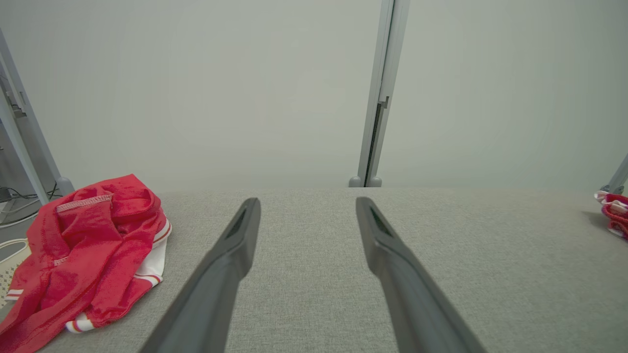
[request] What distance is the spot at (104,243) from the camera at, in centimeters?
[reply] 25.6 cm
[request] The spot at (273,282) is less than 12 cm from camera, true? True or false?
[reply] false
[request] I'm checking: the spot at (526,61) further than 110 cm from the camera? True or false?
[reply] false
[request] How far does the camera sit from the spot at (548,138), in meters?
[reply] 0.802 m
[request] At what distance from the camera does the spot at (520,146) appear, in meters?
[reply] 0.811 m
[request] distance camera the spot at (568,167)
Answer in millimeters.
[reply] 861 mm
